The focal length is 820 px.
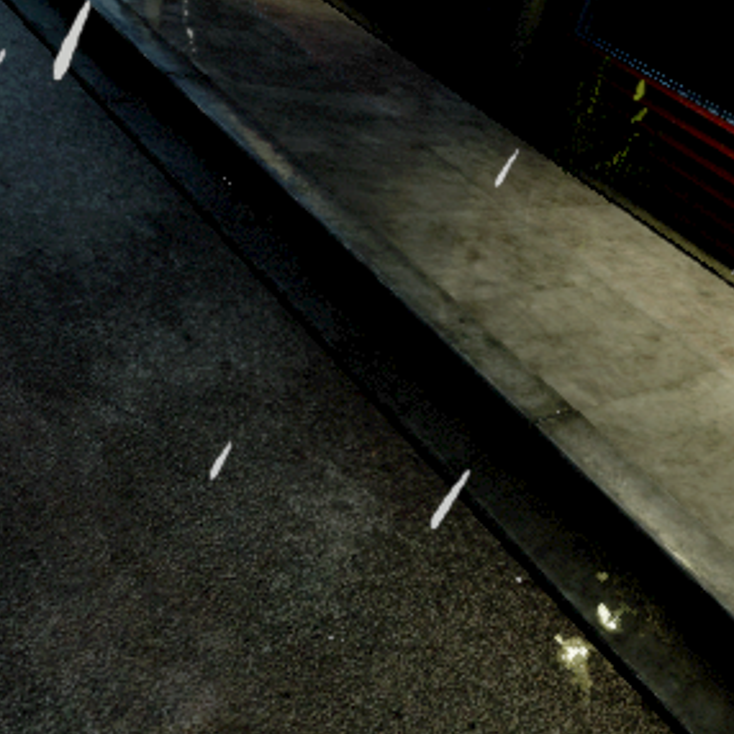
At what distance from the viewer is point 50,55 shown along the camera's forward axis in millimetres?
6920

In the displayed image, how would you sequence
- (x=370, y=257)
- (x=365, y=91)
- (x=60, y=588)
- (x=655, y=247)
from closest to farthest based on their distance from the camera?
1. (x=60, y=588)
2. (x=370, y=257)
3. (x=655, y=247)
4. (x=365, y=91)

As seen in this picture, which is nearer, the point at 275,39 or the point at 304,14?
the point at 275,39

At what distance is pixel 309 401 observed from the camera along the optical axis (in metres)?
4.08

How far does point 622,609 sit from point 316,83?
17.6 ft

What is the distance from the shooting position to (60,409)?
3.72 meters

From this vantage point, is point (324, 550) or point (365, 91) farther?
point (365, 91)

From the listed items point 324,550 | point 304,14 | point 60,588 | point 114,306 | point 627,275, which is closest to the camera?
point 60,588

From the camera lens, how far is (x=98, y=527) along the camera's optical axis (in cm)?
323

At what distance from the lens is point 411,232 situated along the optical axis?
17.3 ft

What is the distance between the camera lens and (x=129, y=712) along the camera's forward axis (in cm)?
265

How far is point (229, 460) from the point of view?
364cm

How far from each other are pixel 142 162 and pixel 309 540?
3.35 meters

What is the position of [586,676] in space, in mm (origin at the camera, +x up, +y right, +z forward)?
(-1195, 847, 3007)

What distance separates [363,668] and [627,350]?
260 centimetres

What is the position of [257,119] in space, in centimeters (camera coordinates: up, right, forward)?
(173, -69, 617)

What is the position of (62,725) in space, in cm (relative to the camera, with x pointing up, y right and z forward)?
(-105, -86, 259)

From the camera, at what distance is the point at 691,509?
354 centimetres

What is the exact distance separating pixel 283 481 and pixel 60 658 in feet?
3.63

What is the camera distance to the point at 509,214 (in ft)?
19.3

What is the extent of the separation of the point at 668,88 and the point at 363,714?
5.84 meters

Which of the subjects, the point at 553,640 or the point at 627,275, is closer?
the point at 553,640

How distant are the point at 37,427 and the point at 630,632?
98.7 inches
